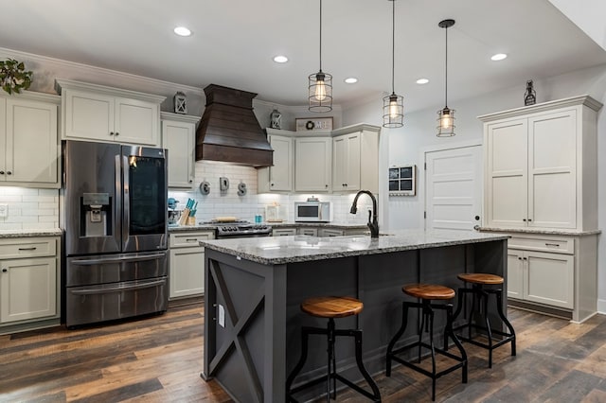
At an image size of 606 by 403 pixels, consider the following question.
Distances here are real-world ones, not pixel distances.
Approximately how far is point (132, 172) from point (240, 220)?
1.74 m

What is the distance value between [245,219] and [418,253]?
314 centimetres

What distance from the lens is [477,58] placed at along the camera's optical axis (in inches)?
154

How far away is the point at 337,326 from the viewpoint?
8.06 feet

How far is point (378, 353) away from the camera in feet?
8.80

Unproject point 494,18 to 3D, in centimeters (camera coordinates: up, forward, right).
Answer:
(156, 310, 163)

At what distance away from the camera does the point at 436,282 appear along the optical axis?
3.10 metres

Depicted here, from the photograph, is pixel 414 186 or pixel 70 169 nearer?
pixel 70 169

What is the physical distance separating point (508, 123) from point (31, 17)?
5.03m

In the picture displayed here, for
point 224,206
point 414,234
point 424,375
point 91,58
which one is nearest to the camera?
point 424,375

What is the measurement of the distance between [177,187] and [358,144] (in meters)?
2.58

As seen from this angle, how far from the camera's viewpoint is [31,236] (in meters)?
3.48

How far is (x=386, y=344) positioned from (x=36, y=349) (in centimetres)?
288

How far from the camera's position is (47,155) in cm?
380

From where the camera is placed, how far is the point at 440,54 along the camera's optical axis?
152 inches

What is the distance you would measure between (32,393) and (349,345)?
2081 mm

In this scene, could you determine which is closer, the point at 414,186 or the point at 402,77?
the point at 402,77

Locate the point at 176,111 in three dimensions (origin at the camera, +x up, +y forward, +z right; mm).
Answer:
(1189, 4809, -1662)

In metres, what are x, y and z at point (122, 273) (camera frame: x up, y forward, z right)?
(-0.75, 3.80, -1.88)

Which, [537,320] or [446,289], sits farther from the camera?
[537,320]

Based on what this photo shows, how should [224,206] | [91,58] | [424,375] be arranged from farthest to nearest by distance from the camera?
1. [224,206]
2. [91,58]
3. [424,375]

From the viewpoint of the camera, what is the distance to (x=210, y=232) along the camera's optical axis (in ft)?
15.0

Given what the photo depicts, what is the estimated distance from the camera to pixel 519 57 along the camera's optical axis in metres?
3.88
